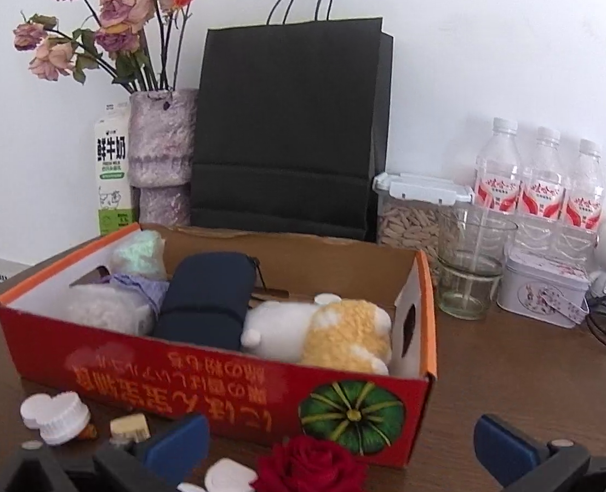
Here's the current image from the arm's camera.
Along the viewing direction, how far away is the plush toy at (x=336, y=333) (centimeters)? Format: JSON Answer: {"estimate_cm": 26.6}
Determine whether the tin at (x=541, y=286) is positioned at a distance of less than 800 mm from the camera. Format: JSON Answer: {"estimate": true}
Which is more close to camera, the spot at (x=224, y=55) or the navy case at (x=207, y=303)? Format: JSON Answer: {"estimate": "navy case at (x=207, y=303)"}
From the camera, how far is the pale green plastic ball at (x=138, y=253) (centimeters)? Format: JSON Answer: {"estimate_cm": 39.1}
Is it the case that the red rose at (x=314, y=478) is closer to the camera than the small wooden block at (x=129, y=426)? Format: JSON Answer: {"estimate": true}
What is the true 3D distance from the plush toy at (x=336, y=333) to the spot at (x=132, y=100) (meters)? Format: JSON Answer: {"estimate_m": 0.510}
